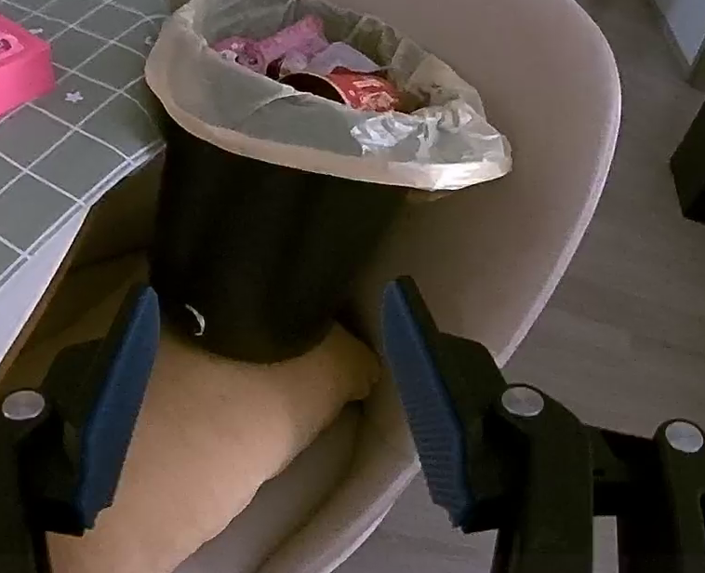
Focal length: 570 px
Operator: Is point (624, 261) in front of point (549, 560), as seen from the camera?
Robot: Nope.
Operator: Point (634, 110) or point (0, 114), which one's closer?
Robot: Point (0, 114).
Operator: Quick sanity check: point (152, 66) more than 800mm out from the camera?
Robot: Nope.
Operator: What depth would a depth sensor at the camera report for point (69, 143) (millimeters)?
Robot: Approx. 327mm.
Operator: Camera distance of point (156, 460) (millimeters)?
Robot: Approx. 425mm.
